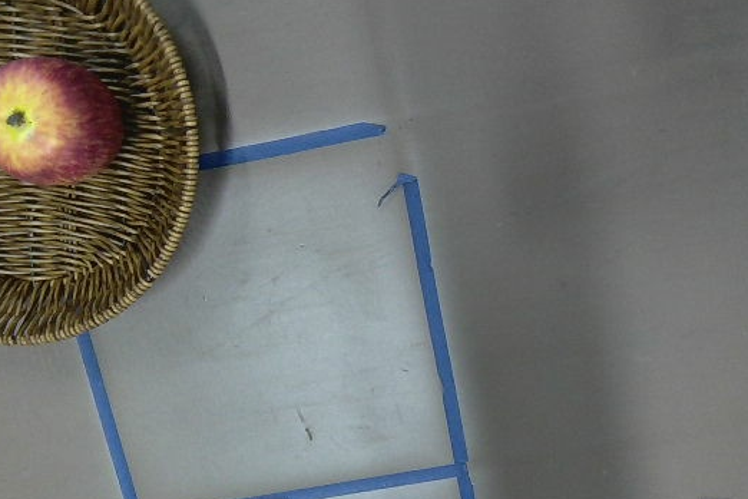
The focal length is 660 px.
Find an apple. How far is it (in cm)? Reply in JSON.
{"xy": [43, 118], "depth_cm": 34.8}
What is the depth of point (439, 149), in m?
0.416
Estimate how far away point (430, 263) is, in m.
0.431
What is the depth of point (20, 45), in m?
0.403
